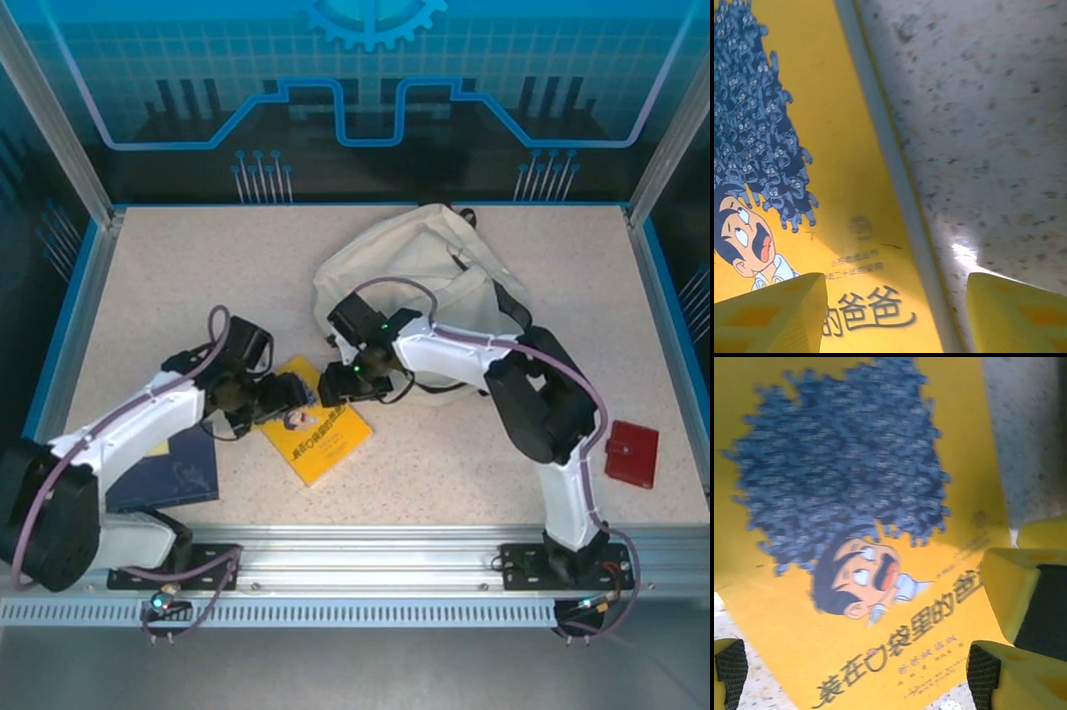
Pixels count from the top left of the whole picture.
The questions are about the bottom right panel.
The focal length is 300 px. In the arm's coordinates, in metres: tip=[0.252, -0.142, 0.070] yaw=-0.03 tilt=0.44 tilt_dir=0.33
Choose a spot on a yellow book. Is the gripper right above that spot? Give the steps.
Yellow book: pixel (835, 513)
Going straight down, the gripper lands at: (808, 583)
Gap right in the picture ≈ 0.013 m
Gap up in the picture ≈ 0.032 m
Picture right, in the arm's axes = (cos(yaw), sin(yaw)) = (cos(-0.03), sin(-0.03)) = (1.000, -0.030)
Picture up, in the arm's axes = (-sin(yaw), cos(yaw)) = (0.030, 1.000)
Move = gap right × picture right + gap up × picture up = 0.013 × (1.000, -0.030) + 0.032 × (0.030, 1.000) = (0.014, 0.032) m
New position = tip + move = (0.252, -0.142) + (0.014, 0.032) = (0.266, -0.110) m
Distance to move = √(0.014² + 0.032²) = 0.035 m
Lined up (within 0.02 m)? 0.035 ≥ 0.02, so no
